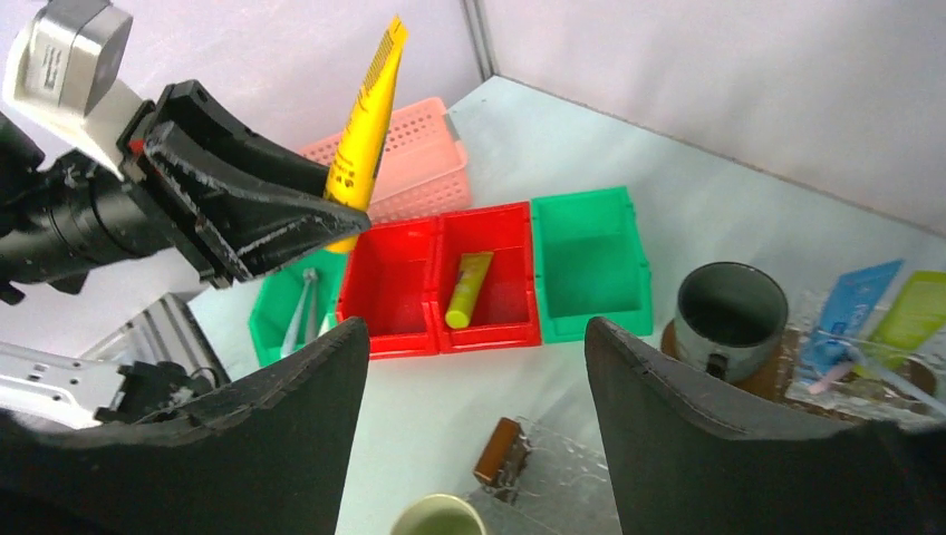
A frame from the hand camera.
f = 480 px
What about the yellow tube @ (353, 172), within 400 millimeters of the jaw tips? -> yes
What direction, left or right, puts the gripper in line with the blue tube @ (861, 284)? -> right
Is the dark mug inside 700 millimeters of the manipulator's finger tips? -> yes
